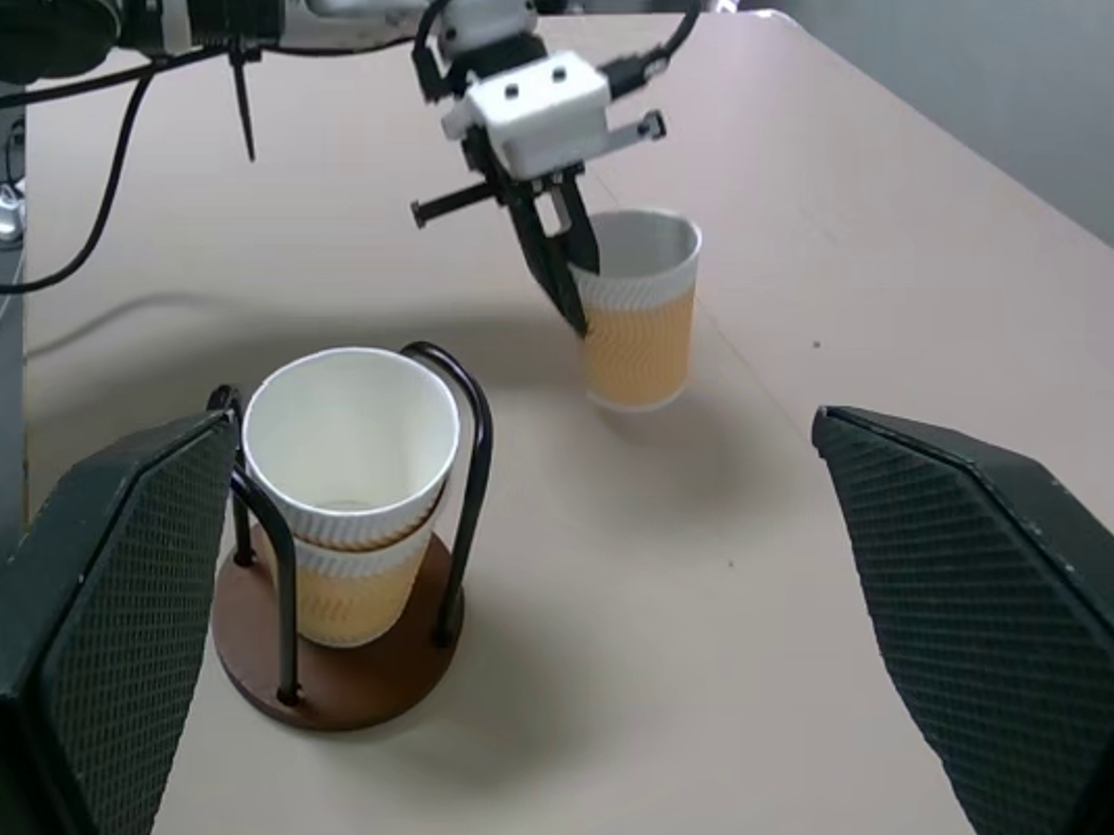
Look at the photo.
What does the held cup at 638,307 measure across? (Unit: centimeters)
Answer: Best guess: 5.4 cm.
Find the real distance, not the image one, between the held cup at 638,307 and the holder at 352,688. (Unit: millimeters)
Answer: Just about 206 mm.
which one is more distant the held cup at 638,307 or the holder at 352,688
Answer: Farther: the held cup
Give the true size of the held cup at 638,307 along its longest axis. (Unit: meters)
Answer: Estimated 0.099 m.
